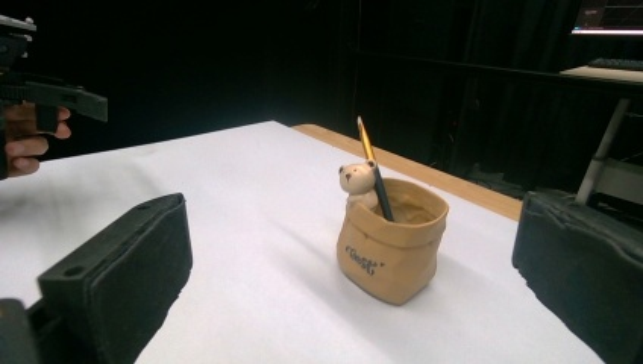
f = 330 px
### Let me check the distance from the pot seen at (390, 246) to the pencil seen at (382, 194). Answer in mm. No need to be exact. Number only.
52

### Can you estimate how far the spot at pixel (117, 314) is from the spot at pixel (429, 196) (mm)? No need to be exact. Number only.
247

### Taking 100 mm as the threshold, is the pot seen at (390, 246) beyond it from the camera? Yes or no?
Yes

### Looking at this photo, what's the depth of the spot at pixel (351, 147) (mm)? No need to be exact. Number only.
640

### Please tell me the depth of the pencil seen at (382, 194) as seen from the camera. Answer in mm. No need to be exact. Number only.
277

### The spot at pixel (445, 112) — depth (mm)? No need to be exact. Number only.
1578

